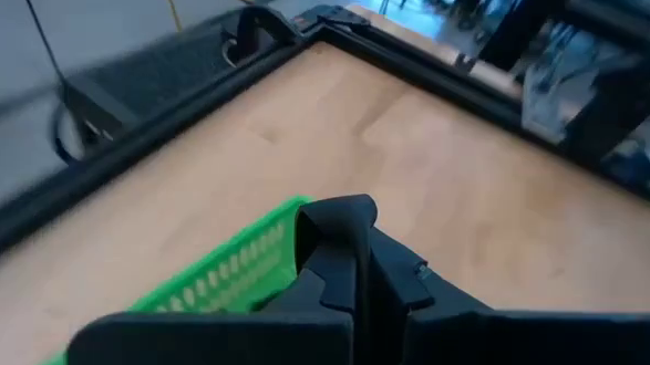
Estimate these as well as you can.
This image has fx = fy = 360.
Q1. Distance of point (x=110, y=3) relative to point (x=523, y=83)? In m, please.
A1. About 2.160 m.

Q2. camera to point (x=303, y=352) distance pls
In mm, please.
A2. About 36 mm.

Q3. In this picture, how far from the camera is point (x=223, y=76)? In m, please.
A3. About 0.337 m.

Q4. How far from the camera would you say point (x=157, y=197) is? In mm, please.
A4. About 250 mm.

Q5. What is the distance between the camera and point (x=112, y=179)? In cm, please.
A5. About 24.9 cm.

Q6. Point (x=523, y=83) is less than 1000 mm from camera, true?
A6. Yep.

